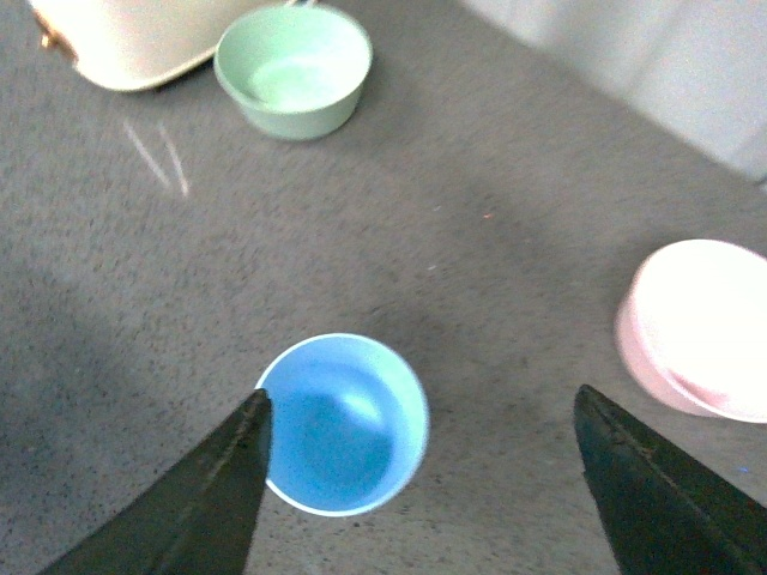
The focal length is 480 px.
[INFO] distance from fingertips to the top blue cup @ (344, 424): 7.9in
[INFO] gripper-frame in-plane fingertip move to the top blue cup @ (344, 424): 1.3in to the left, 5.7in down
